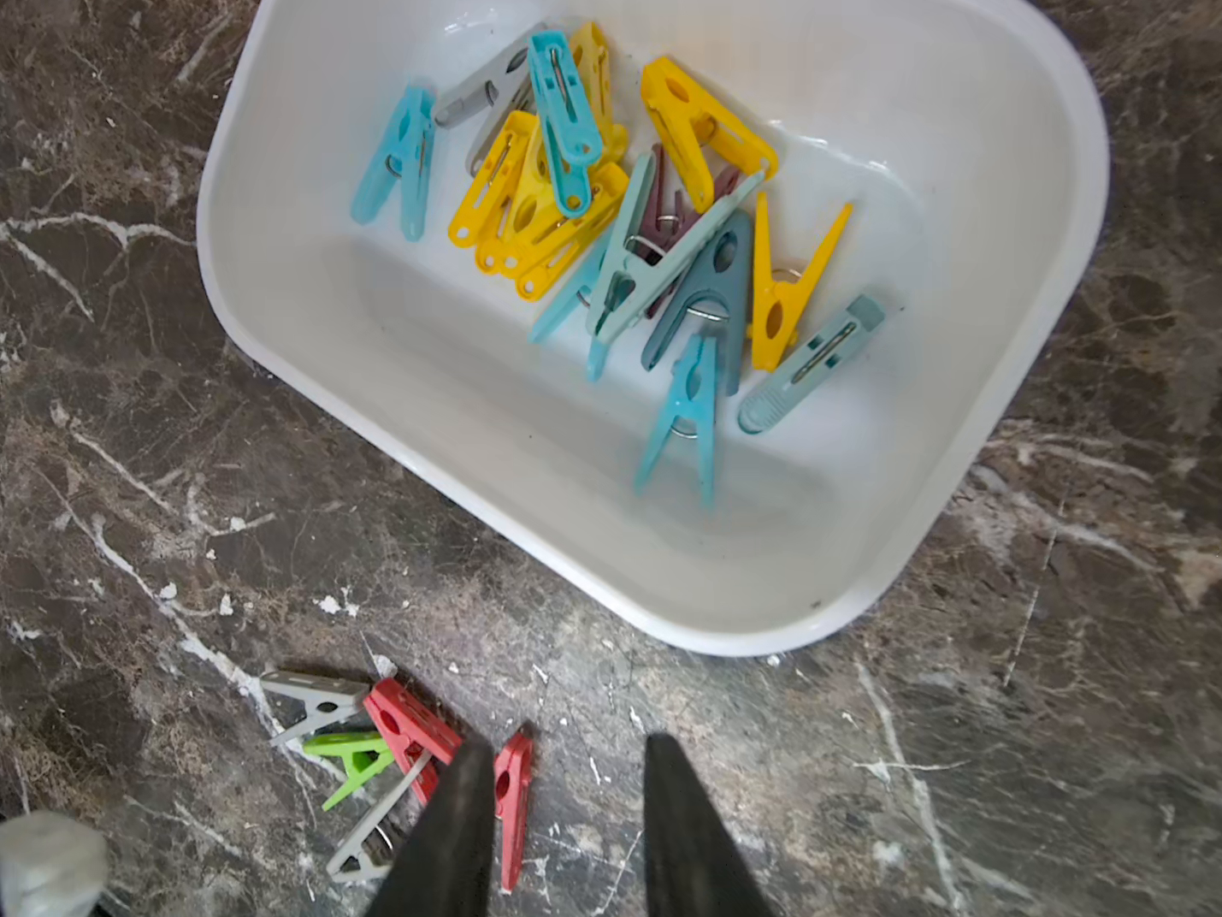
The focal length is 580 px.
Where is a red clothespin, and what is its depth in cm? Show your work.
Position in the image: (513, 765)
Edge pixels: (506, 890), (515, 734)
Span in the image = √((515 − 506)² + (890 − 734)²) = 156 px
Real span ≈ 5.9 cm
Depth = focal length × real span / span in the image = 580 × 5.9 / 156 = 21.9 cm
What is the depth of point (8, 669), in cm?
34.1
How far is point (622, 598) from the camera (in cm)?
15.5
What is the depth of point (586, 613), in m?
0.23
